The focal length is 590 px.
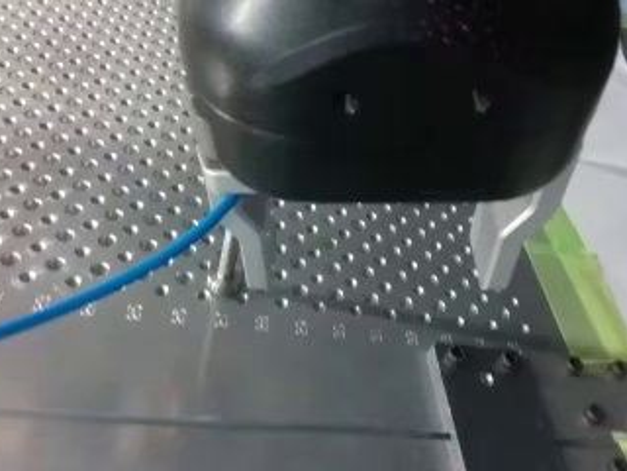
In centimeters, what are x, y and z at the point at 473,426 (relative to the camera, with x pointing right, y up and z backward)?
(7.4, -8.9, -27.3)

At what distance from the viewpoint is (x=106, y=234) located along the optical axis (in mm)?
312

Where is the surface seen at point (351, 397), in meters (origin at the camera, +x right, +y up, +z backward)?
(0.018, -0.075, -0.274)

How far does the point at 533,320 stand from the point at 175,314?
201mm

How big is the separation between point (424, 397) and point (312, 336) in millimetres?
62

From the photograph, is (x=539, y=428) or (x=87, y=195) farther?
(x=87, y=195)

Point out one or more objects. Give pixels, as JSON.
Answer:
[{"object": "blue cable", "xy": [85, 295]}]

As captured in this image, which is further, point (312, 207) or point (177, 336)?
point (312, 207)

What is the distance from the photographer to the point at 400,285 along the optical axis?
336 millimetres

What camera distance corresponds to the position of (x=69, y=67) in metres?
0.41

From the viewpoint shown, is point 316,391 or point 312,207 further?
point 312,207

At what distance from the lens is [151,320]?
27.9 centimetres

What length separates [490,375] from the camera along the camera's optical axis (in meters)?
0.30

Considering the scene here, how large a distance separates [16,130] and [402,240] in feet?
0.78

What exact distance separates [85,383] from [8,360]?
0.03 meters

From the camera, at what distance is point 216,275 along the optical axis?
309mm

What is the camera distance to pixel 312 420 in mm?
261

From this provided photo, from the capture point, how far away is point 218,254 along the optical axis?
323mm
